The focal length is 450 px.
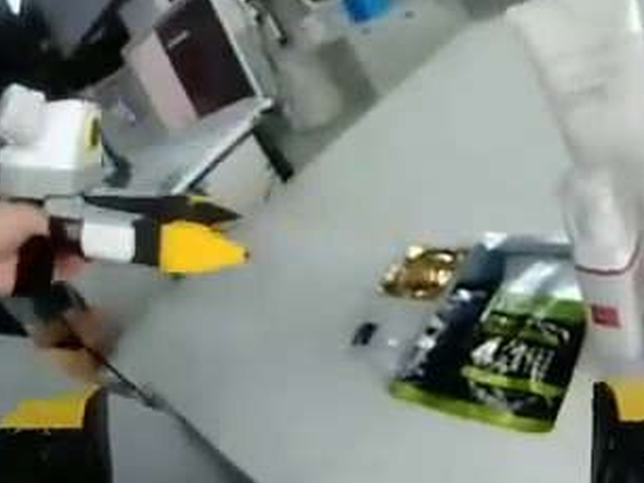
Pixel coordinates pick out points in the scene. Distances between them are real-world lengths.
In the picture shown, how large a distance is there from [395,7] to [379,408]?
2.92 m

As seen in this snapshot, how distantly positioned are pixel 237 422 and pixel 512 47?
2.667 ft

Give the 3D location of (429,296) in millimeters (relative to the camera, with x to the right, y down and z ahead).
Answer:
(84, 44, 344)

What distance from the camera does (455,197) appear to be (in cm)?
44.2

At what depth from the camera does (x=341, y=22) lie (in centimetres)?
295.9

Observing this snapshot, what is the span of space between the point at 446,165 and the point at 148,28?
64.4cm

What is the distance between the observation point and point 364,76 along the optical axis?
3.03 metres

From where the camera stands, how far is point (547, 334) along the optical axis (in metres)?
0.24

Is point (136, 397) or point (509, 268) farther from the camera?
point (136, 397)

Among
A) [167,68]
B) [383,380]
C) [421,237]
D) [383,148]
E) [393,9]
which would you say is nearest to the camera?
[383,380]

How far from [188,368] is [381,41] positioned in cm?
270.3

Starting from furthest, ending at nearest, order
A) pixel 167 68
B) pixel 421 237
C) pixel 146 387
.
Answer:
pixel 167 68
pixel 146 387
pixel 421 237

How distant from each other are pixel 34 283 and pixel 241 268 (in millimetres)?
324

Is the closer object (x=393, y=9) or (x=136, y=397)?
(x=136, y=397)

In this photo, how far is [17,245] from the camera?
25.7cm

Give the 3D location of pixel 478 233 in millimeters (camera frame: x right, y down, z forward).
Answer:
(135, -6, 373)

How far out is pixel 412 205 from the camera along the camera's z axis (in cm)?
47.8

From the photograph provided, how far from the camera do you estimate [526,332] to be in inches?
10.09

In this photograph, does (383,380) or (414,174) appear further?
(414,174)

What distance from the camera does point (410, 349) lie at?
0.31 m

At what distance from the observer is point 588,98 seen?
0.542ft

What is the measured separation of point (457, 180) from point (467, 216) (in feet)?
0.27

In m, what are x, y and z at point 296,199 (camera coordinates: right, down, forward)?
(-0.039, -0.064, 0.684)
